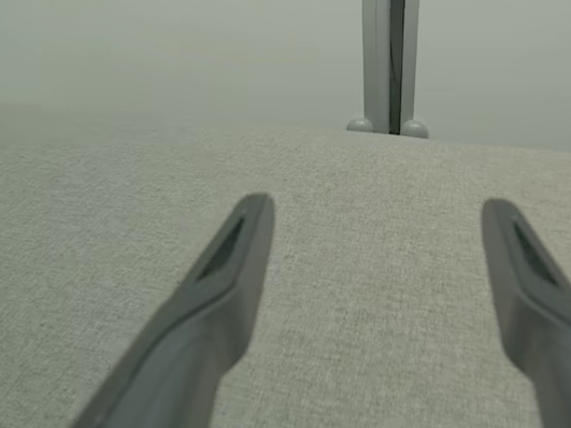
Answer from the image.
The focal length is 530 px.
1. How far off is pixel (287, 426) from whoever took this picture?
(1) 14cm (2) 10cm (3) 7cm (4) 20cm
4
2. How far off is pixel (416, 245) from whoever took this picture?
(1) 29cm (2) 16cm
1
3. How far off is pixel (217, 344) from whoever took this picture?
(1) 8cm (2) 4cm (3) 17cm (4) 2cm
1
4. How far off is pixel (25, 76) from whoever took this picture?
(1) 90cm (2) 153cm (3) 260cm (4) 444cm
1
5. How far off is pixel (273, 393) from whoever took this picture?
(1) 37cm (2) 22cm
2
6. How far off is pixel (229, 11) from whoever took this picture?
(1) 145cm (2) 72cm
2
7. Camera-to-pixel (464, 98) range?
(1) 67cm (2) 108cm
1
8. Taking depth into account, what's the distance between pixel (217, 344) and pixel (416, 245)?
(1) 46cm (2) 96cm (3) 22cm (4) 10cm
3
